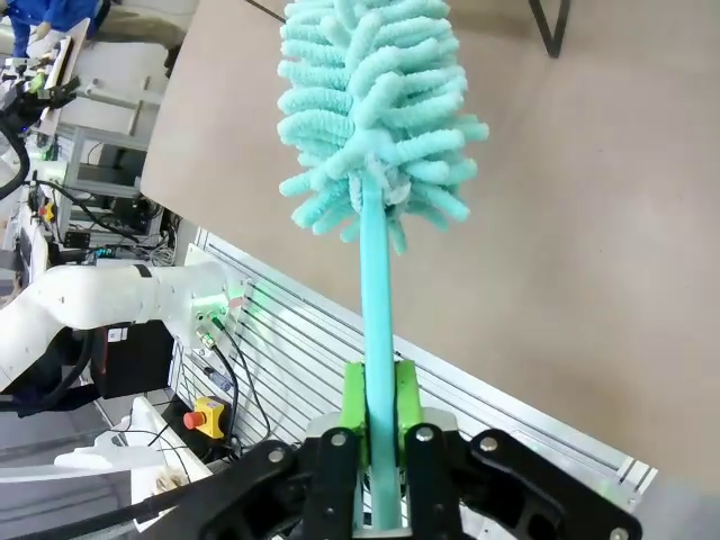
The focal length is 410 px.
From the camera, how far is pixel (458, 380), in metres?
0.587 metres
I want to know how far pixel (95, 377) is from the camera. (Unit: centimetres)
192.0 centimetres
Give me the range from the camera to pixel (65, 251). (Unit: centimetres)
182.3 centimetres
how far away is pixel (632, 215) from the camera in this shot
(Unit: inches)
13.2 inches
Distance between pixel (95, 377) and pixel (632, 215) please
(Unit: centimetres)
246.9 centimetres
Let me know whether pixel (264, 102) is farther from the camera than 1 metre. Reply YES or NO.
NO
